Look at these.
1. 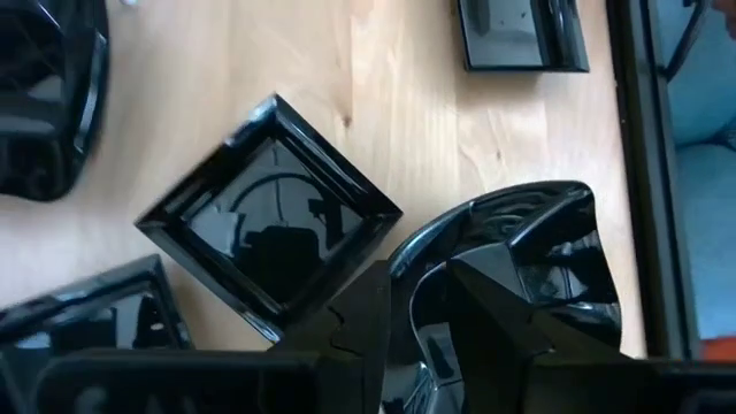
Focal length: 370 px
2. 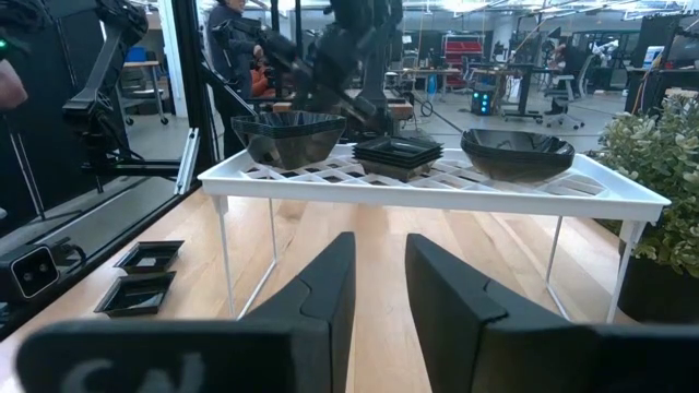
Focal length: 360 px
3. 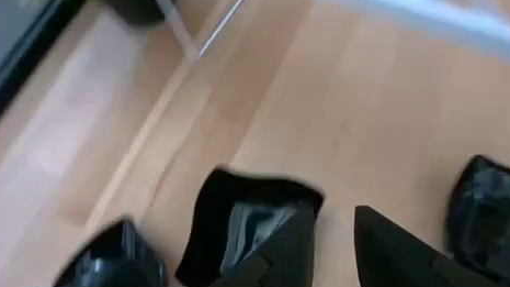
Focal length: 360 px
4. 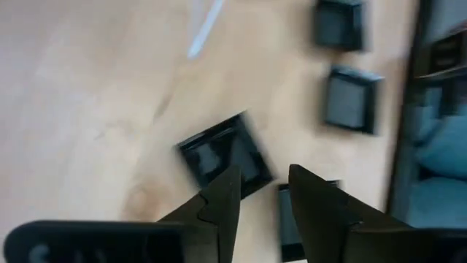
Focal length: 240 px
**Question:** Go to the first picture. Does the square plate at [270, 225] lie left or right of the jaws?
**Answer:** left

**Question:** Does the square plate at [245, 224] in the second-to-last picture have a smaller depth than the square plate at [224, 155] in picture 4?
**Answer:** No.

